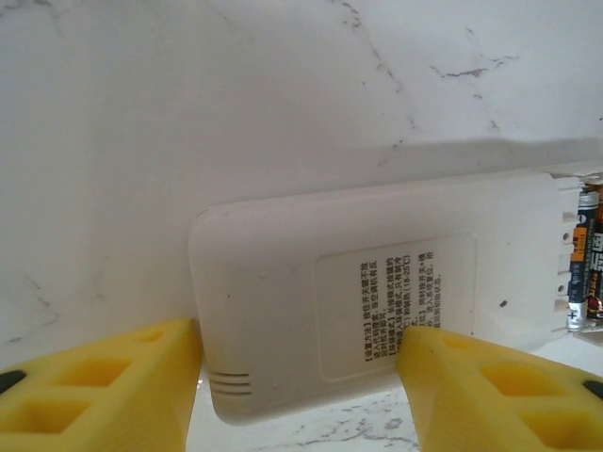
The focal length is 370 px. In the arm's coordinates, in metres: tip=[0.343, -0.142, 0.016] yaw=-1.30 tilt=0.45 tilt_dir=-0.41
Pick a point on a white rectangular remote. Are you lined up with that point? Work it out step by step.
White rectangular remote: pixel (377, 265)
Spot straight below the gripper: (303, 339)
Gap right in the picture ≈ 0.013 m
Gap up in the picture ≈ 0.022 m
Picture right, in the arm's axes = (cos(yaw), sin(yaw)) = (cos(-1.30), sin(-1.30)) = (0.267, -0.964)
Picture up, in the arm's axes = (-sin(yaw), cos(yaw)) = (0.964, 0.267)
Move = gap right × picture right + gap up × picture up = 0.013 × (0.267, -0.964) + 0.022 × (0.964, 0.267) = (0.025, -0.007) m
Target = tip + move = (0.343, -0.142) + (0.025, -0.007) = (0.368, -0.149) m
Distance to move = √(0.025² + (-0.007)²) = 0.026 m
Lined up (within 0.02 m)? 0.026 ≥ 0.02, so no
